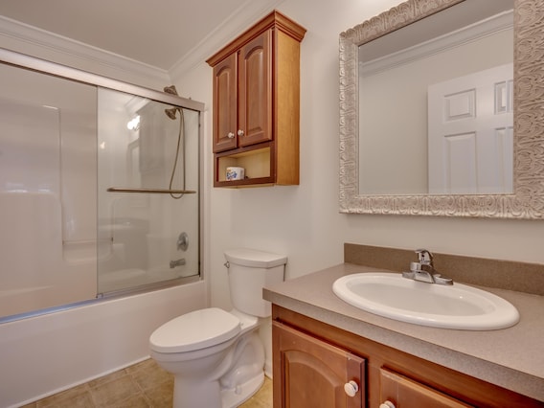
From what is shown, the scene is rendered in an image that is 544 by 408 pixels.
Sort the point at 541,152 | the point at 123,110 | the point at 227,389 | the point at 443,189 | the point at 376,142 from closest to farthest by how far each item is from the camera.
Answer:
the point at 541,152, the point at 443,189, the point at 376,142, the point at 227,389, the point at 123,110

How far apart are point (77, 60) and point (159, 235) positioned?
1.64 metres

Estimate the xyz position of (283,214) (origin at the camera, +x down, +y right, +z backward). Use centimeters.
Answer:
(6, 7, -168)

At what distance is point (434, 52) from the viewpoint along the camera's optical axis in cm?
112

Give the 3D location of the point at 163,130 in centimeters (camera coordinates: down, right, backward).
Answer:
(-62, -93, -230)

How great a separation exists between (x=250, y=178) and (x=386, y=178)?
812 millimetres

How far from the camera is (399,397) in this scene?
0.66m

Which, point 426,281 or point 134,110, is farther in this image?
point 134,110

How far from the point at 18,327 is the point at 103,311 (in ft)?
1.38

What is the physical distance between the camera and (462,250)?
1.05 meters

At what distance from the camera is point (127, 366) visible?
1.89 metres

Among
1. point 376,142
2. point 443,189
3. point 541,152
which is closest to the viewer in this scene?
point 541,152

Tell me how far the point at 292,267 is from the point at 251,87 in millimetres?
1071

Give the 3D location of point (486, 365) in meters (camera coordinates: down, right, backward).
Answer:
(0.32, 0.42, -0.54)

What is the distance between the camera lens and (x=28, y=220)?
7.09 ft

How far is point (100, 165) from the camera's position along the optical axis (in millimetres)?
2045

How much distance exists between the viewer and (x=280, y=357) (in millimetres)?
964

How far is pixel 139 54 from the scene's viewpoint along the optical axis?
2420mm

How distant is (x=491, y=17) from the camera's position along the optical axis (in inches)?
38.5

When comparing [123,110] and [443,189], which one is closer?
[443,189]

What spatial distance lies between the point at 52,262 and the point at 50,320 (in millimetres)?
860

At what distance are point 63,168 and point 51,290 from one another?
1.04 m
